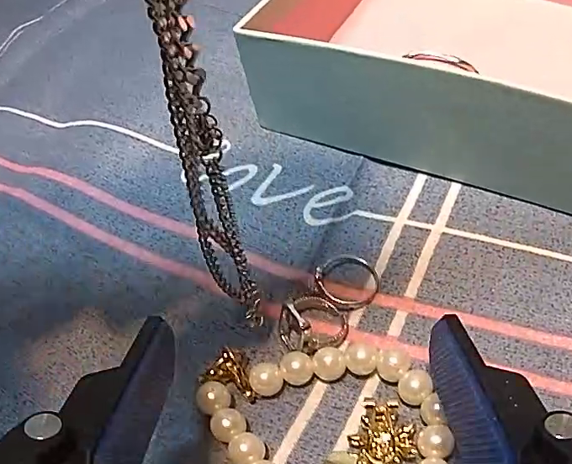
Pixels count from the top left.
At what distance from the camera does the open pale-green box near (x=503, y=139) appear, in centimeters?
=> Approximately 15.6 centimeters
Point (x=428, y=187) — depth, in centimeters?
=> Approximately 18.4 centimeters
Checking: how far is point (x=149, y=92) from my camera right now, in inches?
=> Approximately 9.5 inches
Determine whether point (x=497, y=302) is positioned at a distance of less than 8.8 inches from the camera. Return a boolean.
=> True
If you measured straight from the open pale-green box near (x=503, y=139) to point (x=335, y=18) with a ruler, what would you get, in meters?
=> Approximately 0.127 meters
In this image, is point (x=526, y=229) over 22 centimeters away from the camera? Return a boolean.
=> False
